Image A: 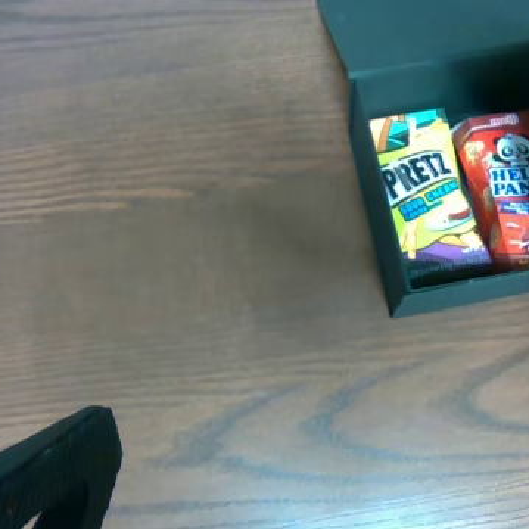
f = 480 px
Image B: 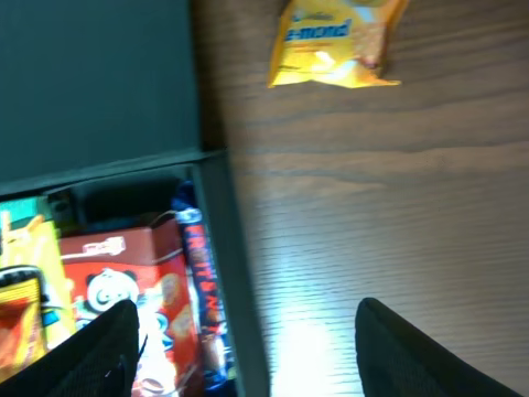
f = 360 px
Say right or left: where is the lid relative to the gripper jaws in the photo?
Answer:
Left
